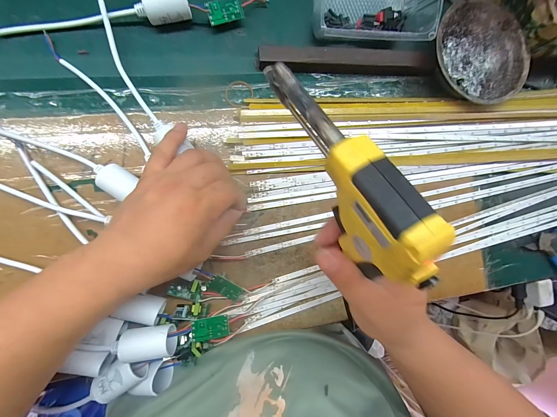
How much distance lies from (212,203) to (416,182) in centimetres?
26.1

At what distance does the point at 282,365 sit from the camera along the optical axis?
9.94 inches

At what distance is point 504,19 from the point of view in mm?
315

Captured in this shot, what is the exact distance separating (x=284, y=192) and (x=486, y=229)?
26.8cm

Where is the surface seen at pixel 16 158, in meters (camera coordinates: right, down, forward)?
(-0.257, -0.049, 0.250)

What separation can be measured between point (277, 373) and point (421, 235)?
20.1cm

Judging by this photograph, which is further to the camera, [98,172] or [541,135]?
[541,135]

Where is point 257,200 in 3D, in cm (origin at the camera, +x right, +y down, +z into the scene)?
(-2.4, -0.9, 28.9)

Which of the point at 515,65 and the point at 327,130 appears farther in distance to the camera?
the point at 515,65

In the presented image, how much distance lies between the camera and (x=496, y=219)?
1.110 ft

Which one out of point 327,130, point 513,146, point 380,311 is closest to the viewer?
point 327,130

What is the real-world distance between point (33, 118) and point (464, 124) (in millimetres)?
489

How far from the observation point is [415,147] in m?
0.319

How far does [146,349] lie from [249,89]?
0.289 m

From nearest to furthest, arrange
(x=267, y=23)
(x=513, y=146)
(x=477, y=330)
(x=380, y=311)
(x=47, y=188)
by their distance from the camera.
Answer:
(x=380, y=311)
(x=47, y=188)
(x=267, y=23)
(x=513, y=146)
(x=477, y=330)

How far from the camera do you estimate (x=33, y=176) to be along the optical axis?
248 mm

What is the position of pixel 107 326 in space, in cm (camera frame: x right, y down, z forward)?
(-16.0, 11.1, 24.0)

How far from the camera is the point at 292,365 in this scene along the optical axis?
25.3 cm

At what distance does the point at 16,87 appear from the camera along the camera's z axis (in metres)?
0.255

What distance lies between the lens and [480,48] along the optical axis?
0.342 metres

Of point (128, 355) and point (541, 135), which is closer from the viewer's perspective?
point (128, 355)

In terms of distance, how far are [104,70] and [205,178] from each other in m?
0.176

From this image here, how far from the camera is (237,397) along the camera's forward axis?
22.7 centimetres
